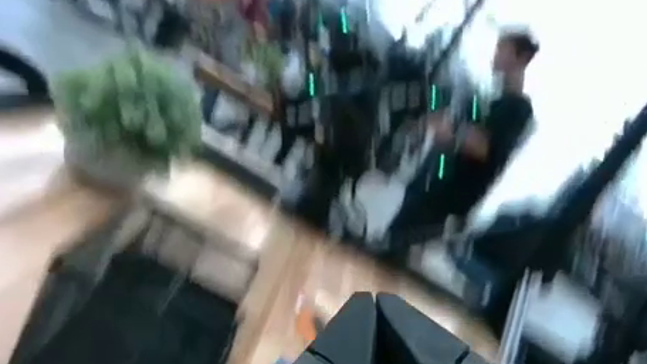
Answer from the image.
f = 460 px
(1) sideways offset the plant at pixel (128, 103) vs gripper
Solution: 214 mm left.
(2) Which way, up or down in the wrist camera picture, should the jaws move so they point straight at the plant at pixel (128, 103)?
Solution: Up.
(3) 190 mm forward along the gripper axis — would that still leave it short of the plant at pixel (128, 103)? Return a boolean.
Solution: True
